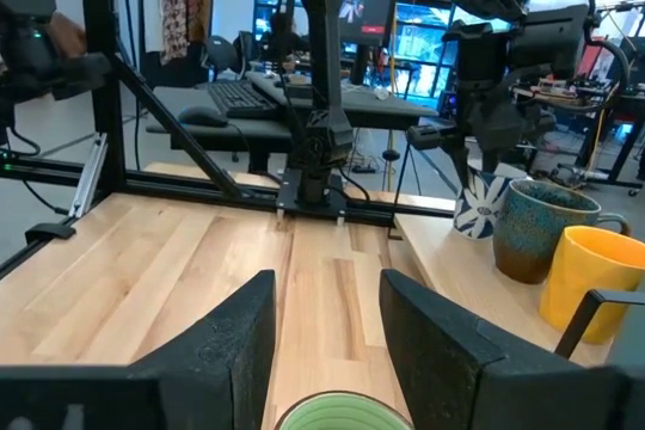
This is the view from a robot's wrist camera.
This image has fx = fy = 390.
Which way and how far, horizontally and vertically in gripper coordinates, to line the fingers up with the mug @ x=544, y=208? Right 27.7 cm, down 9.1 cm.
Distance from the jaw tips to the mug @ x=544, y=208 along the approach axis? 32.6 cm.
